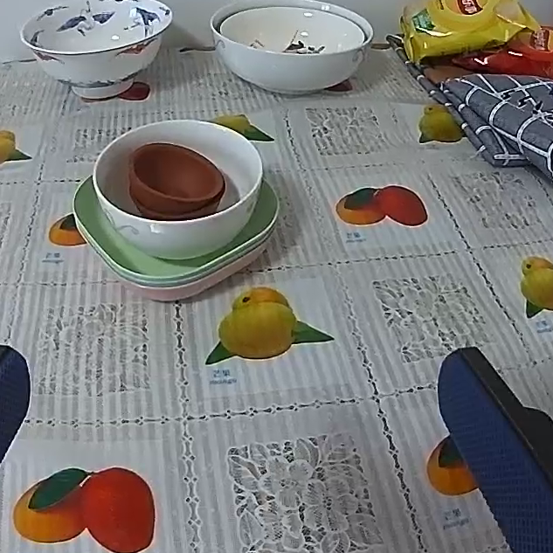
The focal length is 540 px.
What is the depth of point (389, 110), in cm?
57.7
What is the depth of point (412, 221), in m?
0.453
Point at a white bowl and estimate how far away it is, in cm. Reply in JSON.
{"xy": [179, 236], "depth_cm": 34.8}
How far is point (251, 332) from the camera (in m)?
0.364
